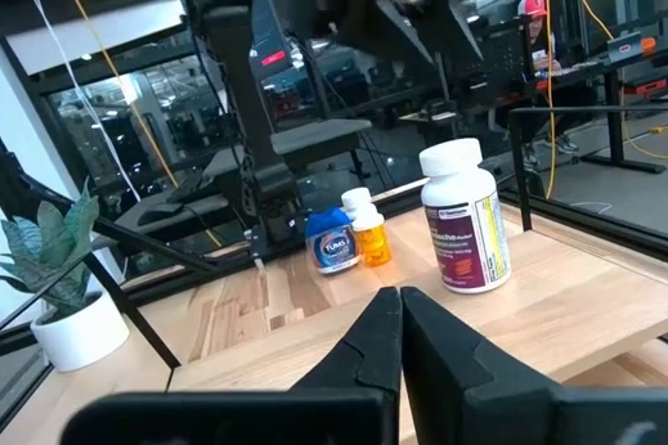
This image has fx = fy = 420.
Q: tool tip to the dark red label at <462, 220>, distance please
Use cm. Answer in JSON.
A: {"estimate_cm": 24.1}
